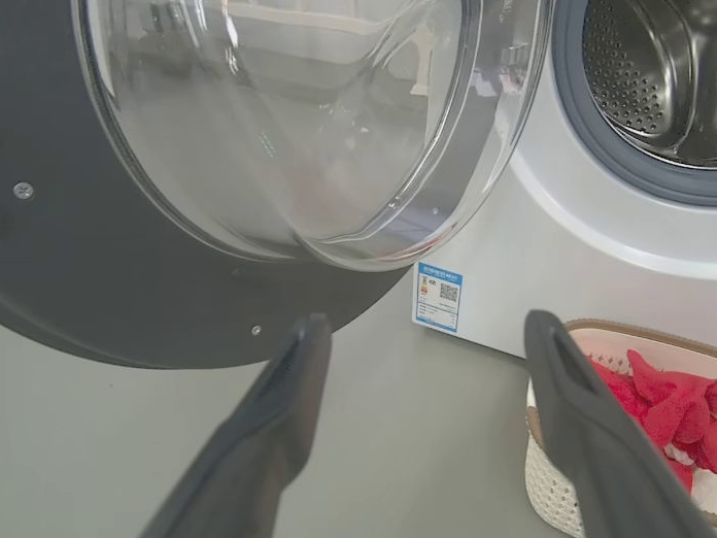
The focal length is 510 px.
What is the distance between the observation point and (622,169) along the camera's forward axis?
500 mm

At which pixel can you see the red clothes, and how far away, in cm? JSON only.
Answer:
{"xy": [674, 412], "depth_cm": 45.0}

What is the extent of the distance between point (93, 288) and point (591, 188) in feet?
1.581

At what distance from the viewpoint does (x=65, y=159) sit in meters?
0.226

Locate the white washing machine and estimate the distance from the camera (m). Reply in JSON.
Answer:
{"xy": [694, 277], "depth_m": 0.507}

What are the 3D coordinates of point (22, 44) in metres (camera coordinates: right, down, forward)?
(-0.126, -0.084, 0.197)

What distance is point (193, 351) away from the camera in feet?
1.076

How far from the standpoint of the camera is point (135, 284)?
10.89 inches

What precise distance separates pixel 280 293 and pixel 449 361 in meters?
0.435

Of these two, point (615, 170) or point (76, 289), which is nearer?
point (76, 289)

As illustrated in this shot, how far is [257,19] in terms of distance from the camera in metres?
0.257

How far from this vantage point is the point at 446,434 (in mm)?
636

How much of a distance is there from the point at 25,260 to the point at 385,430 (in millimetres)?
500

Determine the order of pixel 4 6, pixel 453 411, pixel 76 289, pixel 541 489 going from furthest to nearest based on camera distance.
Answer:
pixel 453 411
pixel 541 489
pixel 76 289
pixel 4 6

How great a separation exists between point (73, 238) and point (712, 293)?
58.1 centimetres

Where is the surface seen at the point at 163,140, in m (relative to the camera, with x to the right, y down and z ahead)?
(-0.093, -0.062, 0.253)

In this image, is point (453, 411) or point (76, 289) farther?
point (453, 411)

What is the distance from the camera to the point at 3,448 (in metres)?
0.664

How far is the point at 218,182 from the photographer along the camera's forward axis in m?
0.285
